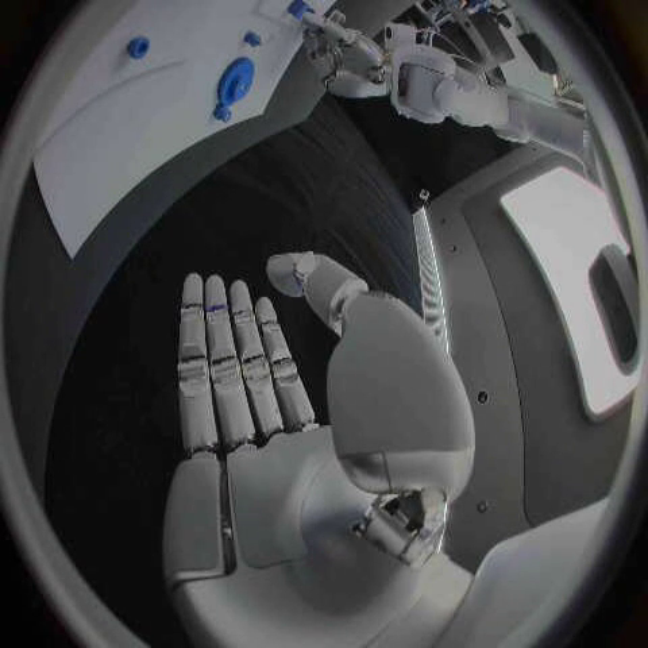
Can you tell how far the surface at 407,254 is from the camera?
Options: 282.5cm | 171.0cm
171.0cm
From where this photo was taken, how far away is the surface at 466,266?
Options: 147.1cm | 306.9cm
147.1cm
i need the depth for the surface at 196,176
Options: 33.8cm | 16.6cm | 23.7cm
23.7cm
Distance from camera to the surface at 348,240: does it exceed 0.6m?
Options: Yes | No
Yes
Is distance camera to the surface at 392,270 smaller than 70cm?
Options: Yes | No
No
